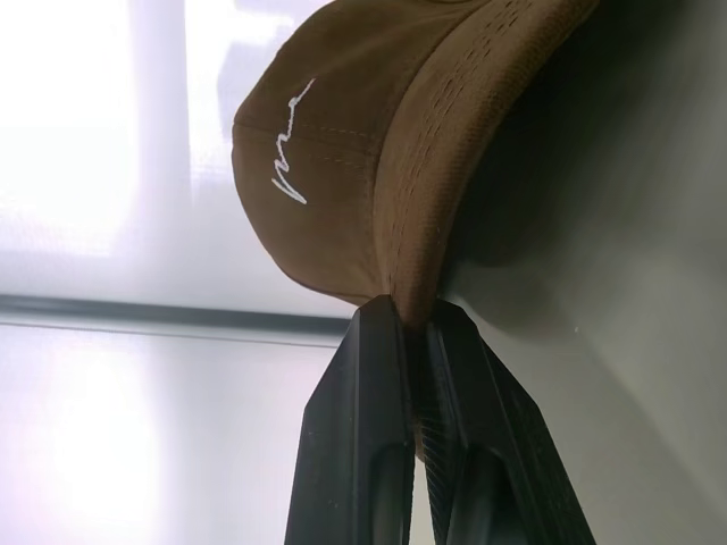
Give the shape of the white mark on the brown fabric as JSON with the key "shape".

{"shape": "squiggly line"}

How far is the spot at [450, 195] from where the picture was taken? Use a full sentence.

The distance between the lens and the spot at [450, 195] is 0.075 metres.

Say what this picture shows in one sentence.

A dark two-fingered gripper is holding a brown cap by its brim, near a shiny white surface.

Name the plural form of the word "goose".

Geese

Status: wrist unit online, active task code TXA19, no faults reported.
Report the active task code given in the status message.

The active task code is TXA19.

in the picture how much farther away the spot at [28, 317] is than the spot at [402, 374]
Use a full sentence.

In this image, the spot at [28, 317] is behind the spot at [402, 374] by roughly 0.767 metres.

From the camera's point of view, how much farther is the spot at [187, 87] than the brim at [425, 217]? Use a full sentence.

The difference in camera distance, the spot at [187, 87] minus the brim at [425, 217], is 0.585 metres.

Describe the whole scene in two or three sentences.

A brown cap with visible stitching and a white squiggly mark is pinched between two dark gripper fingers. To the left is a glossy white surface with bright reflections and a grey strip running across it. To the right is a plain greyish surface with a soft shadow on it.

